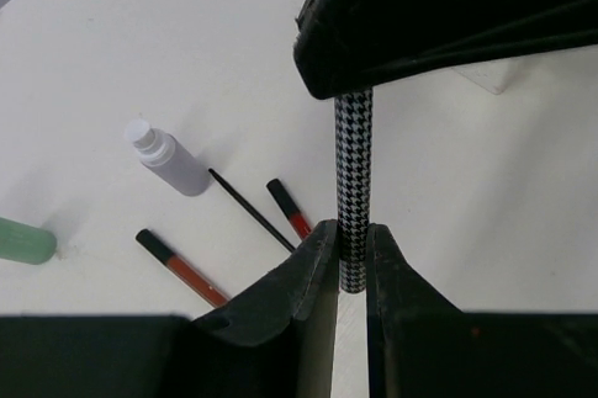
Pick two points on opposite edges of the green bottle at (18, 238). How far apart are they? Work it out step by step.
True span ~ 3.0 cm
Edges: (14, 260), (21, 224)
Span in the image = sqrt((21 - 14)**2 + (260 - 224)**2) = 37 px
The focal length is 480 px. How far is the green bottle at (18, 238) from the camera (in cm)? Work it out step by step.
Depth = focal length * true span / span in the image = 480 * 3.0 / 37 = 38.9 cm
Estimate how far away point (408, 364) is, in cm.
3.4
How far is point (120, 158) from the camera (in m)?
0.445
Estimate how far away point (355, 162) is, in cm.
12.4
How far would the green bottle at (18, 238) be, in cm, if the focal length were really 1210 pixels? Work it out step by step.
Depth = focal length * true span / span in the image = 1210 * 3.0 / 37 = 98.1 cm
